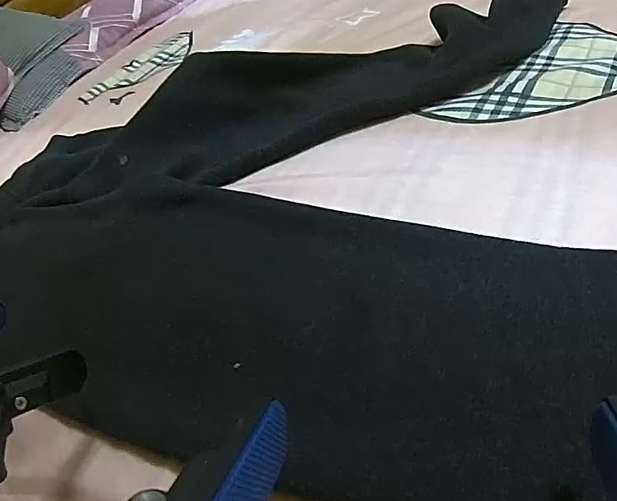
[request] I wonder if pixel column 213, row 160 is further away from the camera than pixel column 482, row 441.
[reply] yep
[request] Kindly provide the distance between pixel column 82, row 264 and pixel column 482, row 441.
[reply] My estimate is 256 millimetres.
[request] Camera-to-pixel column 144, row 259 range?
[reply] Around 276 millimetres.
[request] How far off is pixel column 82, row 264 from whoever took this picture?
[reply] It's roughly 299 millimetres from the lens.
[request] How far is pixel column 55, row 2 from me, looking through this camera?
[reply] Around 1091 millimetres.
[request] Compare the depth of pixel column 352, row 206 and pixel column 135, row 482. Which is farther?
[reply] Pixel column 352, row 206 is further away.
[request] I need the actual distance from pixel column 352, row 206 to pixel column 135, row 482, not the on-screen one.
[reply] About 171 millimetres, straight-line.
